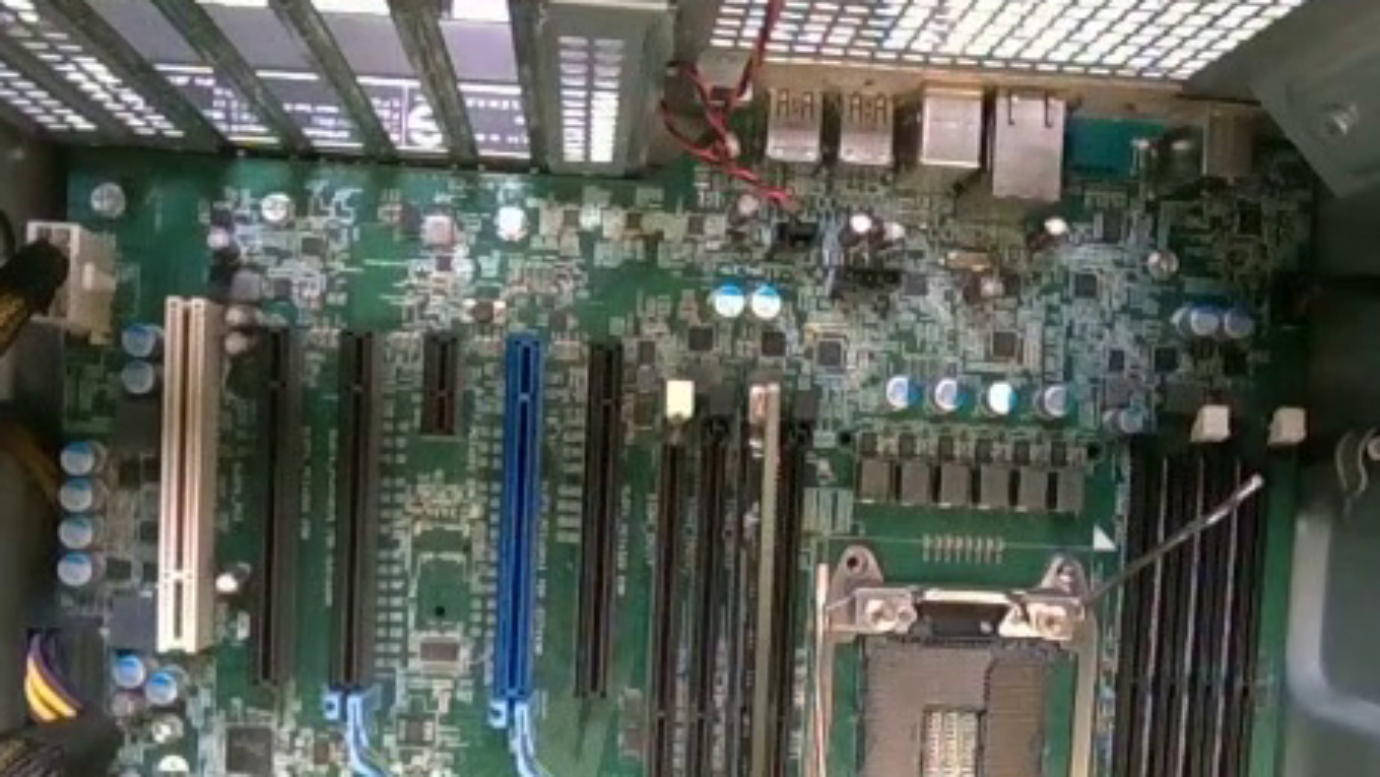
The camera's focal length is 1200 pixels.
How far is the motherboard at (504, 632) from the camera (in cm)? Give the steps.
Real size ≈ 31.1 cm
Edge pixels: (66, 647), (1281, 606)
Apparent size = √((1281 - 66)² + (647 - 606)²) = 1216 px
Depth = focal length × real size / apparent size = 1200 × 31.1 / 1216 = 30.7 cm
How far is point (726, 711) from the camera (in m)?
0.311
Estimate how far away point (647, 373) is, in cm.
30.6
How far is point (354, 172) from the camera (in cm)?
30.1
